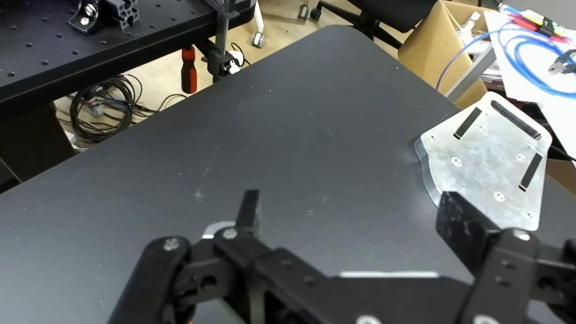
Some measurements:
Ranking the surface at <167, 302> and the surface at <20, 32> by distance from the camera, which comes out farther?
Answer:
The surface at <20, 32>
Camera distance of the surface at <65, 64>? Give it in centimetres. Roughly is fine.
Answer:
Around 33 cm
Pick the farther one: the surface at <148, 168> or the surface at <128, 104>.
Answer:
The surface at <128, 104>
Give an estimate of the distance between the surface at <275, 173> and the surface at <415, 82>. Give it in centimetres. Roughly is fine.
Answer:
Around 32 cm
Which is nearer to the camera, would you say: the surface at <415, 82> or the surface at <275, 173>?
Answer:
The surface at <275, 173>
